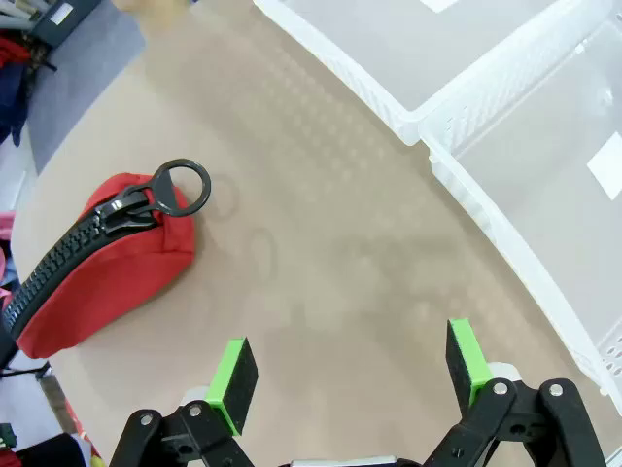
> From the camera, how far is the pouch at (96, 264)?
I'd estimate 20.2 cm.
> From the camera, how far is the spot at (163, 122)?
I'd estimate 30.2 cm.
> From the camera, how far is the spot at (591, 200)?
I'd estimate 20.4 cm.
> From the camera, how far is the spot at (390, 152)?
I'd estimate 24.8 cm.
